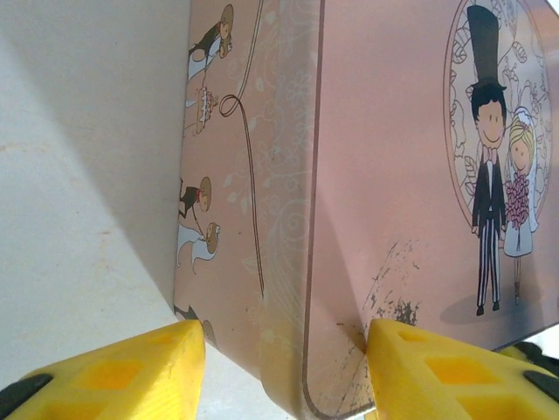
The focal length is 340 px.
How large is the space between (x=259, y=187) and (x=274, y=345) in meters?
0.041

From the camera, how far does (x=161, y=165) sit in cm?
14.5

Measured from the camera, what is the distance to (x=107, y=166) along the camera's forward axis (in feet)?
0.434

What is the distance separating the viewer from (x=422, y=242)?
110 millimetres

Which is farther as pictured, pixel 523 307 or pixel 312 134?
pixel 523 307

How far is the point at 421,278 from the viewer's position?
0.359 feet

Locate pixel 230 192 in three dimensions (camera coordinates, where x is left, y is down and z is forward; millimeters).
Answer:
(16, -5, 110)

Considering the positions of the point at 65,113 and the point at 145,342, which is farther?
the point at 65,113

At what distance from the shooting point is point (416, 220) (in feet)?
0.352

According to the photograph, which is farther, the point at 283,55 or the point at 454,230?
the point at 454,230

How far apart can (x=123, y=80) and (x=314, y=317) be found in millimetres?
117

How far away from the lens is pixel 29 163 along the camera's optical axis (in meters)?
0.117

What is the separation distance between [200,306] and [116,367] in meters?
0.053

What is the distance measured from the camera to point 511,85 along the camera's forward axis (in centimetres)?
15.4

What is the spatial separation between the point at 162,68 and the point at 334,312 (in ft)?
0.399

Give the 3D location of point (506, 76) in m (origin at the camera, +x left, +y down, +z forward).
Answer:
(-0.100, -0.059, 0.150)

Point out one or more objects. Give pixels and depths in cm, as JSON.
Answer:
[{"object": "pink tin", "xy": [384, 175], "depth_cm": 9.7}]

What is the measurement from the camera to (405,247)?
0.104 metres
